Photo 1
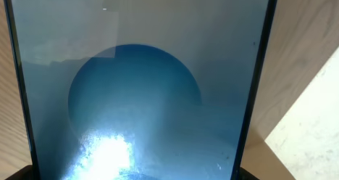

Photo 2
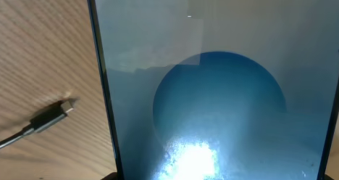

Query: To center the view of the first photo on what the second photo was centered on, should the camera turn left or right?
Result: left
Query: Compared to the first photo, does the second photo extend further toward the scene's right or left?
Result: left
